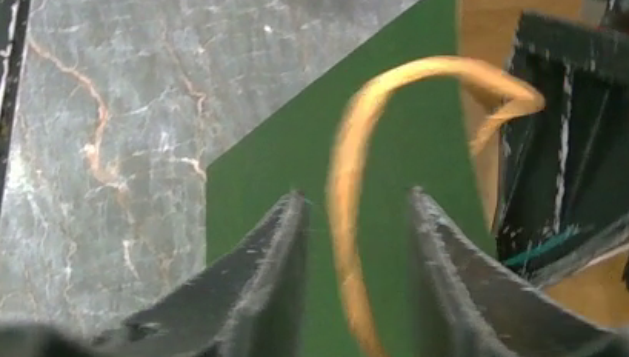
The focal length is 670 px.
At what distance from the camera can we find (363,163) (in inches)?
9.93

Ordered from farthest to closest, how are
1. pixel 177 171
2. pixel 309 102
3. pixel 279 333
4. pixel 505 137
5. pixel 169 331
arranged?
pixel 177 171
pixel 309 102
pixel 505 137
pixel 279 333
pixel 169 331

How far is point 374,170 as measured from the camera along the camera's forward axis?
0.248m

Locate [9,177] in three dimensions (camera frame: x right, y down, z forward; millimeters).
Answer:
(-171, -1, 388)

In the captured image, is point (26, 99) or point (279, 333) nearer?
point (279, 333)

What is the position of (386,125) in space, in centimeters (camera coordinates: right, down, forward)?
(2.7, -2.0, 24.4)

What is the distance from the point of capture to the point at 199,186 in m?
0.441

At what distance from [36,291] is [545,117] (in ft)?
0.998

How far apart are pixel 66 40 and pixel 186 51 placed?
3.04 inches

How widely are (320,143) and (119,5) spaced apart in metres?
0.221

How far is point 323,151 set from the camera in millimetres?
294

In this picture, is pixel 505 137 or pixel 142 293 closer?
pixel 505 137

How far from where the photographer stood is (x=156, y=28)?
45.3 centimetres

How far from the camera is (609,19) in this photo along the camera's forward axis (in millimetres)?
169

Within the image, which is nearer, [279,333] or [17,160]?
[279,333]

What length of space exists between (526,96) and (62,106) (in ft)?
1.026

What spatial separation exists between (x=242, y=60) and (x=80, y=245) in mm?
169

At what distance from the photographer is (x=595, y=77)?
0.547 feet

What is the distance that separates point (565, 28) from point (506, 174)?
0.048 metres

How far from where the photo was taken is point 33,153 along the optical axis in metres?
0.397

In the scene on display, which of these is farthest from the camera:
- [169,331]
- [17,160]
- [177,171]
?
[177,171]

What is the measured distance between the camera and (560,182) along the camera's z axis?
17.9 centimetres

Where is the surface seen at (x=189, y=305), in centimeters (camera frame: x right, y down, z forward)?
(-1.6, 1.6, 8.8)
